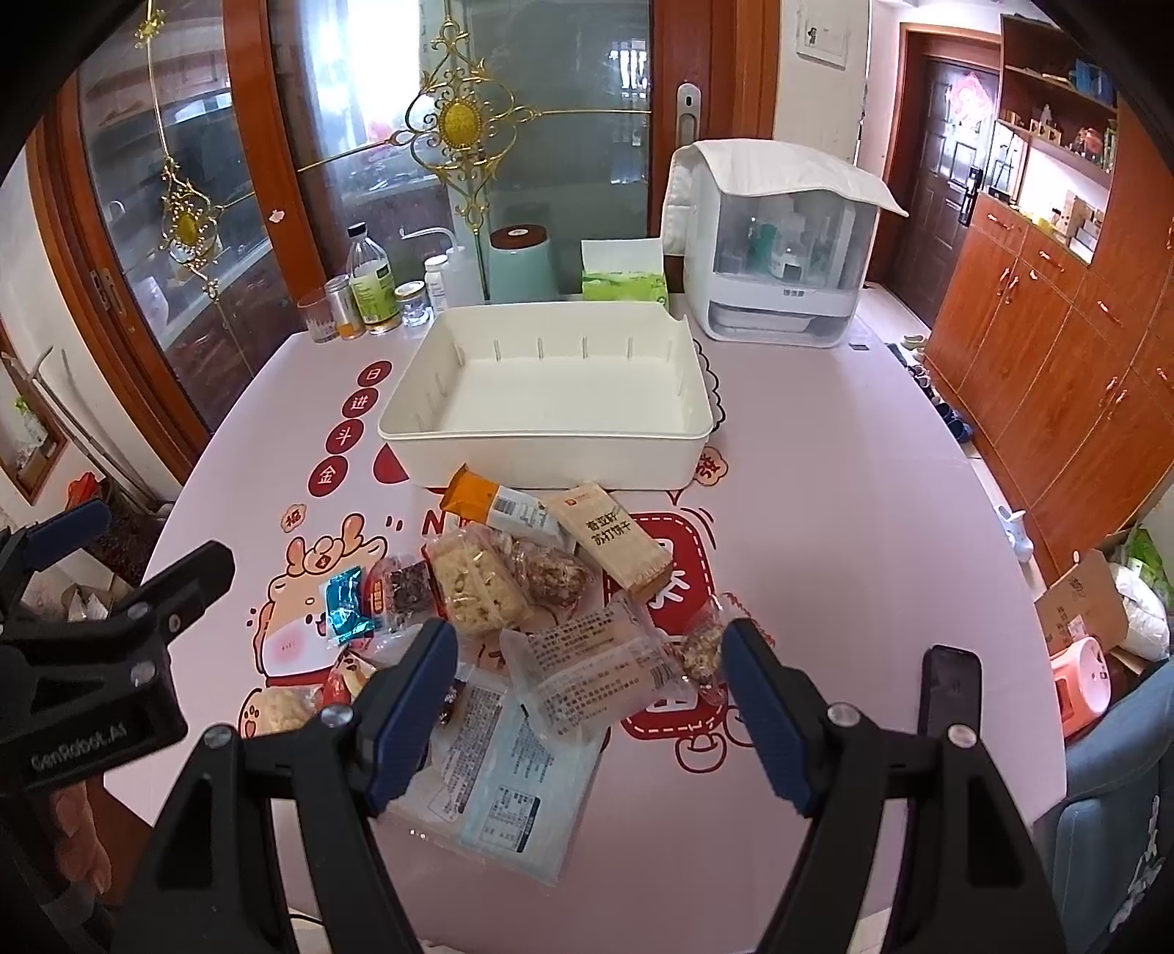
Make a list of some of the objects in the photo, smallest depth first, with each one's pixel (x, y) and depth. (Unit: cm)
white blue plastic packet: [489, 788], 24.8 cm
clear plastic snack package: [280, 709], 27.8 cm
clear plastic snack package: [574, 679], 28.4 cm
clear plastic snack package: [698, 650], 31.4 cm
small blue snack packet: [346, 622], 34.0 cm
clear plastic snack package: [480, 597], 34.8 cm
clear plastic snack package: [552, 577], 35.8 cm
clear plastic snack package: [397, 592], 36.3 cm
beige cracker package: [604, 530], 38.8 cm
orange snack package: [469, 496], 39.2 cm
white storage box: [775, 238], 48.3 cm
white storage box: [613, 395], 53.5 cm
green label bottle: [371, 280], 59.2 cm
teal canister: [521, 269], 59.2 cm
green tissue box: [607, 286], 60.1 cm

